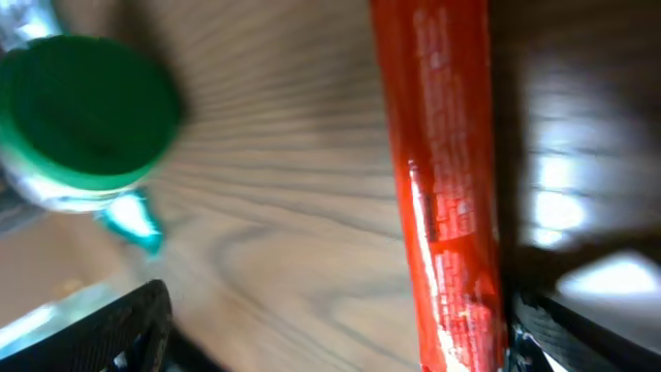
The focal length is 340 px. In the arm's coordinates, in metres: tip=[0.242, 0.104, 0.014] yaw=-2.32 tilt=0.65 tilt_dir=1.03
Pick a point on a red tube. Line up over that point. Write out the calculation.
Red tube: at (432, 34)
Going straight down, the gripper lands at: (383, 245)
Offset right in the image ~ 0.011 m
Offset up in the image ~ 0.070 m
Image right, in the arm's axes = (cos(yaw), sin(yaw)) = (cos(-2.32), sin(-2.32)) = (-0.681, -0.732)
Image up, in the arm's axes = (-sin(yaw), cos(yaw)) = (0.732, -0.681)
Move = offset right * image right + offset up * image up = 0.011 * (-0.681, -0.732) + 0.070 * (0.732, -0.681) = (0.044, -0.056) m
New position = tip + move = (0.242, 0.104) + (0.044, -0.056) = (0.286, 0.048) m
Distance to move = sqrt(0.044**2 + (-0.056)**2) = 0.071 m
Already lined up (within 0.02 m)? 0.071 >= 0.02, so no
